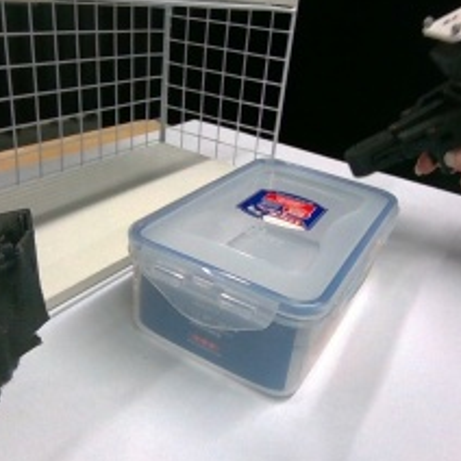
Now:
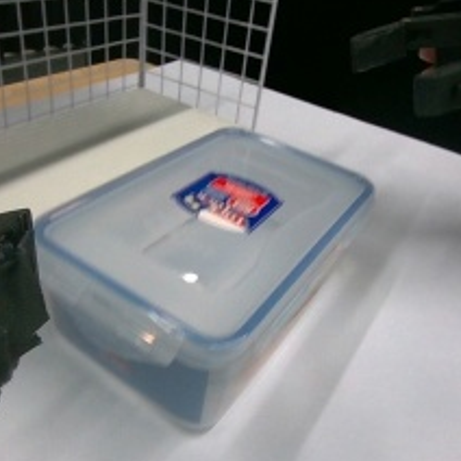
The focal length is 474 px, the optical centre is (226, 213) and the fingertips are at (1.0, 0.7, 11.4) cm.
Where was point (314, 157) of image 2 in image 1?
[342, 179]
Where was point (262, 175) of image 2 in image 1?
[304, 191]
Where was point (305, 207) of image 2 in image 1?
[345, 213]
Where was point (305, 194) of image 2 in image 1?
[343, 204]
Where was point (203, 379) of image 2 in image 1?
[290, 342]
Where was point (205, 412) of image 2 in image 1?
[289, 378]
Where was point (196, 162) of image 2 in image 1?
[246, 183]
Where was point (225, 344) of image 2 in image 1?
[312, 307]
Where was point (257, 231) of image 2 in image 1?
[314, 229]
